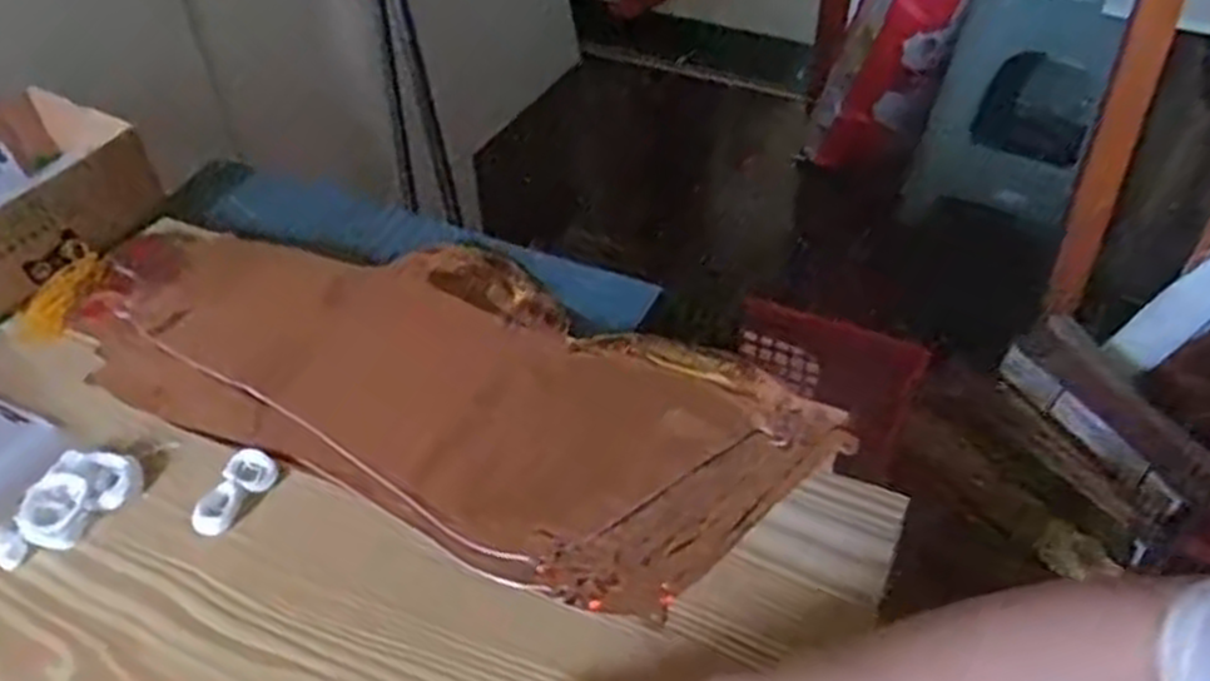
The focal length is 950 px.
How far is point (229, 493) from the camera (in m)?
0.51
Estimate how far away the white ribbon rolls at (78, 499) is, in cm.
51.0
